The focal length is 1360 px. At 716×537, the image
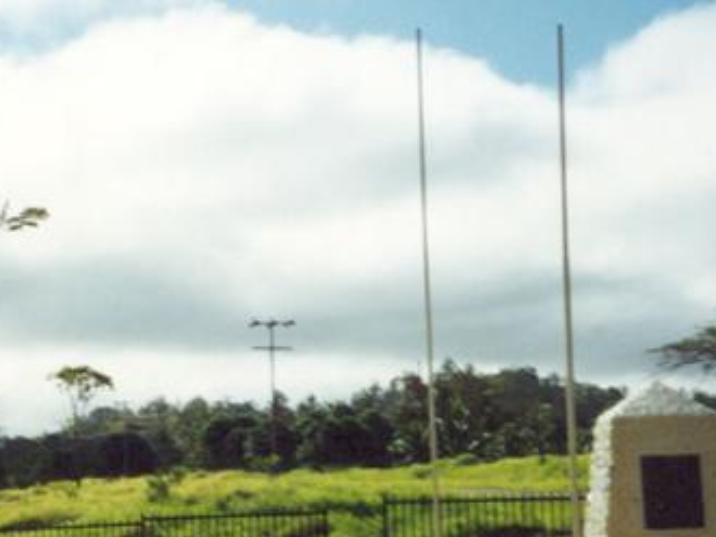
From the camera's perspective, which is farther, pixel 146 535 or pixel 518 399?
pixel 518 399

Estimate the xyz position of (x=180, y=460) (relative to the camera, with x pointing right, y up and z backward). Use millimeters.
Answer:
(-8463, -9136, -64004)

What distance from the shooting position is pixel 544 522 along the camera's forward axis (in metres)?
31.6

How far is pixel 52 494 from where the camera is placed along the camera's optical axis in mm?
39660

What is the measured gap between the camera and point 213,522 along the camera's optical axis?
30.3 m

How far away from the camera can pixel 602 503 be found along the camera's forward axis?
16.4m

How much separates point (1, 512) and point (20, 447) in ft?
49.2

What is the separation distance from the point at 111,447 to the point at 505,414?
22.9 metres

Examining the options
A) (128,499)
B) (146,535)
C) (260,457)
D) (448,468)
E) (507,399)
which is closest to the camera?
(146,535)

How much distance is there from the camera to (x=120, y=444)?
56.6m

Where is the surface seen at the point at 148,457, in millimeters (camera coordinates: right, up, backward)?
(-9214, -8311, -58839)

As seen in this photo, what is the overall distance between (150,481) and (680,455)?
24216mm

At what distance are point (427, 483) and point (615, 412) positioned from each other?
2446 centimetres

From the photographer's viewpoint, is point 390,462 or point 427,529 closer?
point 427,529

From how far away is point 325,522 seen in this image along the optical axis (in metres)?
27.0

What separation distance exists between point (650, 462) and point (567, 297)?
252 cm

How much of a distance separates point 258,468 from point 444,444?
1144 cm

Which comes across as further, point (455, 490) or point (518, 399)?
point (518, 399)

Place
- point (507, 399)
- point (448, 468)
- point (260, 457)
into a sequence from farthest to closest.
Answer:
point (507, 399) → point (260, 457) → point (448, 468)

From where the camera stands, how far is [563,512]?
1315 inches

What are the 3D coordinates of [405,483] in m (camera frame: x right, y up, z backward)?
(1.43, -6.47, -40.59)

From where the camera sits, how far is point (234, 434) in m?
63.3

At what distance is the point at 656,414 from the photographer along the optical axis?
1651 cm
